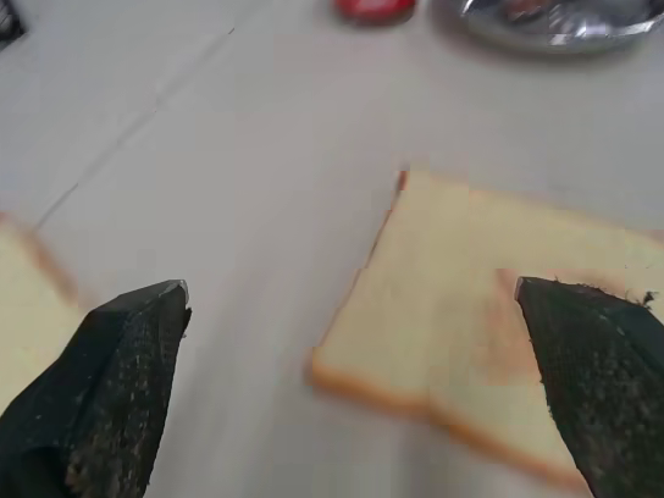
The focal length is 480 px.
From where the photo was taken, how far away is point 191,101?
11.52 inches

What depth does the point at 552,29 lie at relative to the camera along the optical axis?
1.011ft

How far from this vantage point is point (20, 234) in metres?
0.227

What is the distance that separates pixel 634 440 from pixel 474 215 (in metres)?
0.153

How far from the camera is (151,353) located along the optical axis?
7.8 cm

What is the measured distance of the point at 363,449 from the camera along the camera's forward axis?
0.512 feet

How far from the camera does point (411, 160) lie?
0.246m

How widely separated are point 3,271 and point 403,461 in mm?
181

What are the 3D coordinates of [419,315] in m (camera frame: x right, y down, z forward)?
(0.032, 0.025, 0.181)

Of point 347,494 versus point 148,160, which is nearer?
point 347,494

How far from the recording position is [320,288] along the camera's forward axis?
0.653 feet

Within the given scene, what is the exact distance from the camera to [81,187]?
24.8 centimetres

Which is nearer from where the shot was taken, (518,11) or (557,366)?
(557,366)

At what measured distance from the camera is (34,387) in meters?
0.061

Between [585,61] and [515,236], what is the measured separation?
165 mm

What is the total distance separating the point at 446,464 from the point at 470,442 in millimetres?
10

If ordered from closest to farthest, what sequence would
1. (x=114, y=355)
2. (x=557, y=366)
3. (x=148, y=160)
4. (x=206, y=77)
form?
1. (x=114, y=355)
2. (x=557, y=366)
3. (x=148, y=160)
4. (x=206, y=77)

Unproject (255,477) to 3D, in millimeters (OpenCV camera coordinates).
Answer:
(-24, 73, 151)

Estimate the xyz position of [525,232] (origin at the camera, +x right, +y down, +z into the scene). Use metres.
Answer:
(0.081, -0.007, 0.205)

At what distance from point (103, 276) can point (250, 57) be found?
0.610 feet

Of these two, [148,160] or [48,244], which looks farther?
[148,160]

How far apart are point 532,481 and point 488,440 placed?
1.6 centimetres

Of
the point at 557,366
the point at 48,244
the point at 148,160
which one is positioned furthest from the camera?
the point at 148,160
